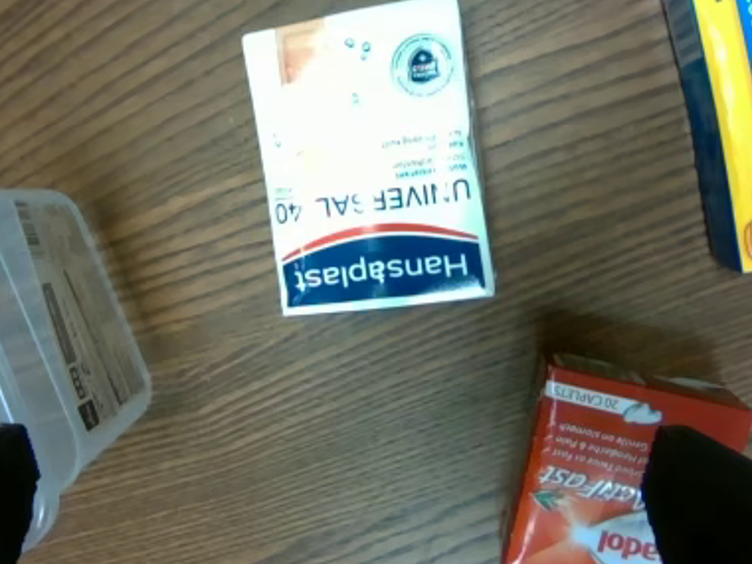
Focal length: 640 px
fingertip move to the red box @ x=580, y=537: right by 3.6 inches, then down by 5.2 inches, then forward by 3.7 inches
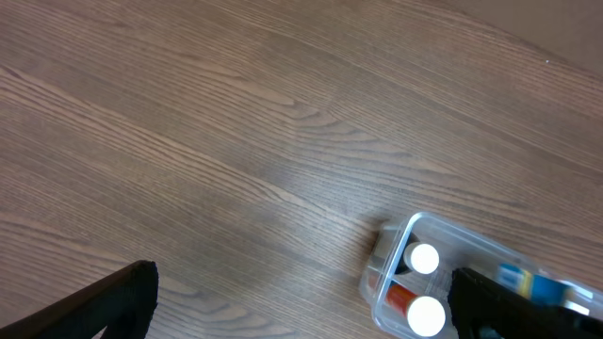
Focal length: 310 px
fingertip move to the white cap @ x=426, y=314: right by 4.4 inches, then down by 6.5 inches, then forward by 4.7 inches
